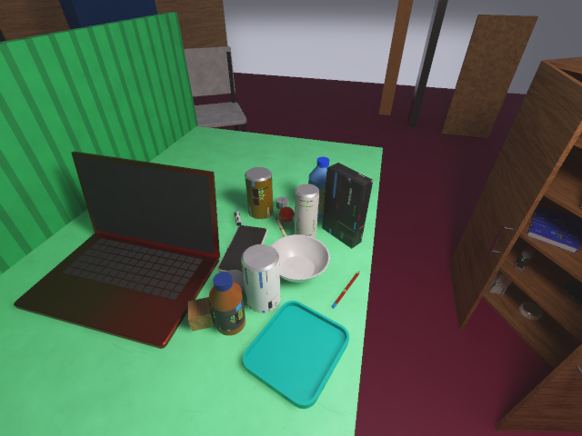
Query: Need to know the nearer one: the bottle at (227, 304) or the can at (306, 210).
Result: The bottle.
Query: Find the depth of the bowl at (301, 257).
Result: 70.3 centimetres.
Query: Now find how far the laptop at (135, 251) is from the spot at (239, 186).
Result: 34.9 centimetres.
Query: Quick one: depth of the spot at (190, 238)?
Result: 68.4 centimetres.
Query: Is it the laptop at (135, 251) or the spot at (321, 361) that's closer to the camera?
Result: The spot at (321, 361).
Query: Give me the range from the camera to the spot at (239, 186).
Result: 94.1 centimetres.
Query: In this picture, how far from the camera is the spot at (117, 292)?
Result: 61.7 centimetres.
Query: Can you tell me which is farther away, the spot at (339, 288) or the spot at (411, 357)?
Result: The spot at (411, 357).
